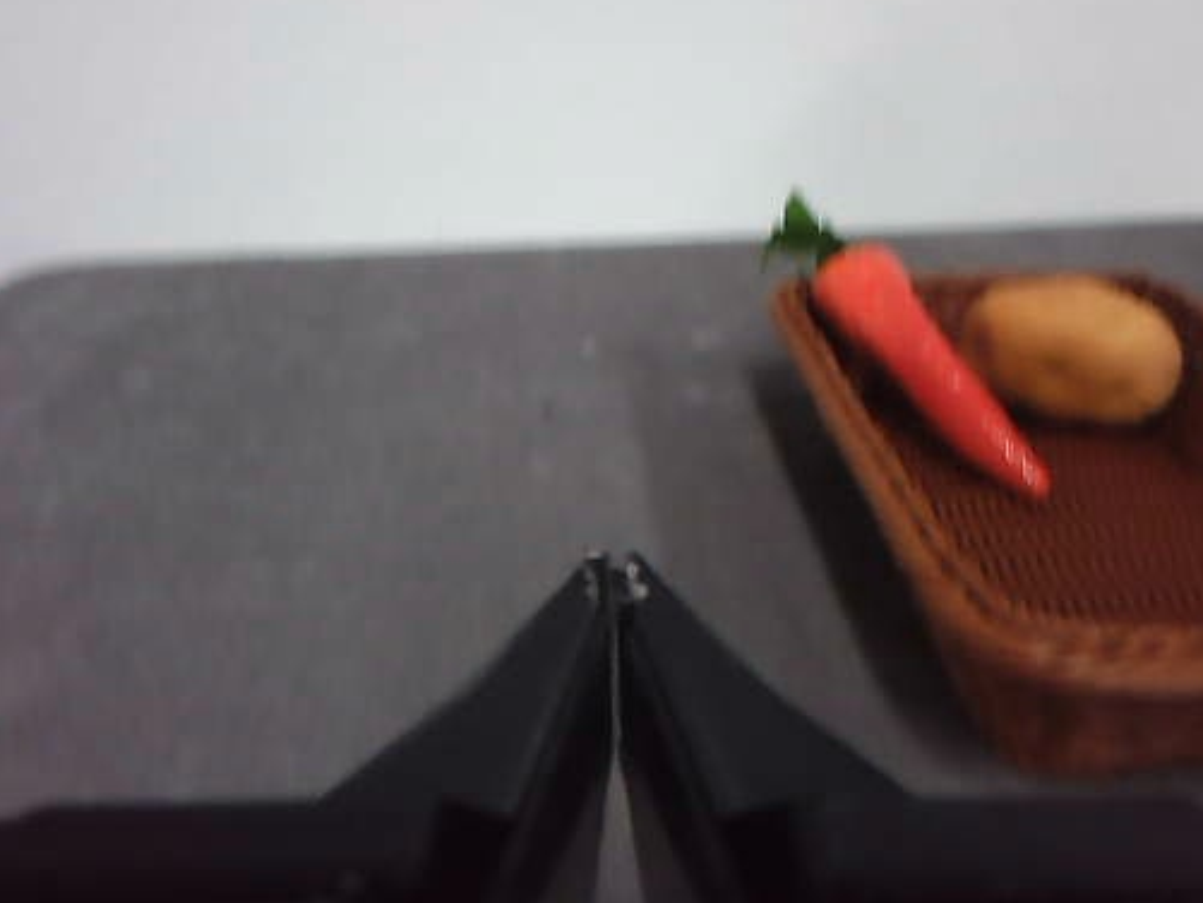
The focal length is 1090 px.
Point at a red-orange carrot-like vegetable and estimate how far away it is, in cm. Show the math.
Pixel: (932, 356)
Opposite edges: (783, 207), (1051, 486)
Size in the image = sqrt((1051 - 783)^2 + (486 - 207)^2) = 387 px
Physical size ≈ 17.0 cm
Depth = focal length * physical size / size in the image = 1090 * 17.0 / 387 = 47.9 cm
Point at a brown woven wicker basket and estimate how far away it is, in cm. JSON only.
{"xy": [1079, 587], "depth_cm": 37.3}
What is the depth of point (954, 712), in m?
0.330
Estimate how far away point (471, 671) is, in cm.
34.7
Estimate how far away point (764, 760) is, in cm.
8.4
